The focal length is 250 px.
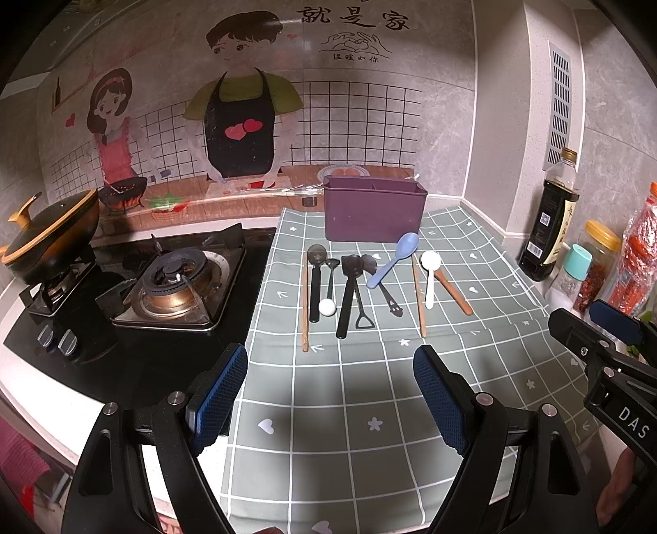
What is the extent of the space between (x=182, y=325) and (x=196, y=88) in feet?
1.646

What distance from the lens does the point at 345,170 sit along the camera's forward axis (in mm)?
533

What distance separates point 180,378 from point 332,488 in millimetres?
194

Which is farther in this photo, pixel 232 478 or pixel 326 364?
pixel 326 364

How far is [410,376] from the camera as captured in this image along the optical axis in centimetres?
24.3

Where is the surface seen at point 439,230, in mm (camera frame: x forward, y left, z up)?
(521, -244, 106)

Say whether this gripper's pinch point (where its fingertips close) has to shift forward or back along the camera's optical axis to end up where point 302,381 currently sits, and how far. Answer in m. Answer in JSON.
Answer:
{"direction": "forward", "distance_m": 0.112}

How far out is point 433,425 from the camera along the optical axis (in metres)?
0.195

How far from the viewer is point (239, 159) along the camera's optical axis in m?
0.502

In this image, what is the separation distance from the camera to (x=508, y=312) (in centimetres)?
30.9

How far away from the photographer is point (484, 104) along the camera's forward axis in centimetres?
39.0

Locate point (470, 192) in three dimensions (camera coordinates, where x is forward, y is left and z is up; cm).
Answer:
(53.6, -35.1, 21.4)

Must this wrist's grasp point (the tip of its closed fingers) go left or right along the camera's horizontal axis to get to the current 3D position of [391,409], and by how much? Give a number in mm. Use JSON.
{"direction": "right", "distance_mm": 60}

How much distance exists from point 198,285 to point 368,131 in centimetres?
45.3

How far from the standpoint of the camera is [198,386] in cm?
7.4

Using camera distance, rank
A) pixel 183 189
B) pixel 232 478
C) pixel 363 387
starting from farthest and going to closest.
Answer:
pixel 183 189
pixel 363 387
pixel 232 478

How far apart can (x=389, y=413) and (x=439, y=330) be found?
13.2 centimetres

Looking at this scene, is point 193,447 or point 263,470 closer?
point 193,447

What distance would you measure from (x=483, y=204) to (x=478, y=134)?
0.173m

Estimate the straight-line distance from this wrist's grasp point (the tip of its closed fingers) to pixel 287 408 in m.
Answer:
0.129

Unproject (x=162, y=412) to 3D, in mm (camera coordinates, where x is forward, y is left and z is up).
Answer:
(59, 53, -43)

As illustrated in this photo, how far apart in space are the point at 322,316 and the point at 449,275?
22.6 cm

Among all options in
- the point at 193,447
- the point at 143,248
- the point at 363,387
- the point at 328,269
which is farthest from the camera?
the point at 143,248

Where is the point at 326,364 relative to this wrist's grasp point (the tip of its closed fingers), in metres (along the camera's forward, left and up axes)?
(0.128, 0.003, -0.058)

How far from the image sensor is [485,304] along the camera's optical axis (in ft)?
1.084

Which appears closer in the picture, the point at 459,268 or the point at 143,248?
the point at 459,268

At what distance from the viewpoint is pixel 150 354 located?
24.9 cm
